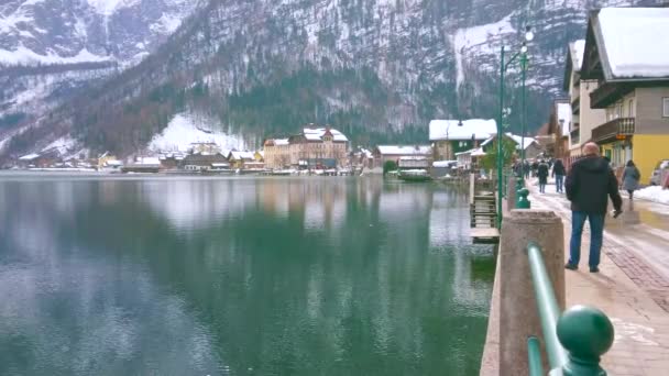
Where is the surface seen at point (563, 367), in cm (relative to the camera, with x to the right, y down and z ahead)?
(81, 63, 216)

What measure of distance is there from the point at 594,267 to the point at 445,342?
461 cm

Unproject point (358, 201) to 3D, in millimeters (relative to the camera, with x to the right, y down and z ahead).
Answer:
(2305, 1340, 59688)

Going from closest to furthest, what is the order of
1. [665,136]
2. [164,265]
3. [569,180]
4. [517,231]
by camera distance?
1. [517,231]
2. [569,180]
3. [164,265]
4. [665,136]

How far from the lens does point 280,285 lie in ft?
70.3

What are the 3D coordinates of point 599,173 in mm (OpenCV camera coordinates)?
(4749, -267, 10992)

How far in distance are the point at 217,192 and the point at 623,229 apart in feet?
209

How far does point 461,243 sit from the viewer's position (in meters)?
30.3

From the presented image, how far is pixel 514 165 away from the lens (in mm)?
71250

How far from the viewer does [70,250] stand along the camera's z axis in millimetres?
30516

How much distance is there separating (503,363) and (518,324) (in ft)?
1.12

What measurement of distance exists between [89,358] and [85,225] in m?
28.3

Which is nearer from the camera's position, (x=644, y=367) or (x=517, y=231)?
(x=517, y=231)

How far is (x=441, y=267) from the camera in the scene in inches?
951

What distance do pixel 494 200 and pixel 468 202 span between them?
22895 mm

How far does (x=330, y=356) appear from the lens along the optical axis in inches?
551

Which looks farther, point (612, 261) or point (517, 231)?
point (612, 261)

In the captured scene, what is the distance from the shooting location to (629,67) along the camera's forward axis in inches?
1412

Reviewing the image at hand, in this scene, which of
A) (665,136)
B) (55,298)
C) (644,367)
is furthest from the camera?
(665,136)

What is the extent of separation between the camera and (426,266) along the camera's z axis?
24484mm

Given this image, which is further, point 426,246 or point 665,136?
point 665,136

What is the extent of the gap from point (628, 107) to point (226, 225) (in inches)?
1081

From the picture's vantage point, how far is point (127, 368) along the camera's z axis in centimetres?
1348
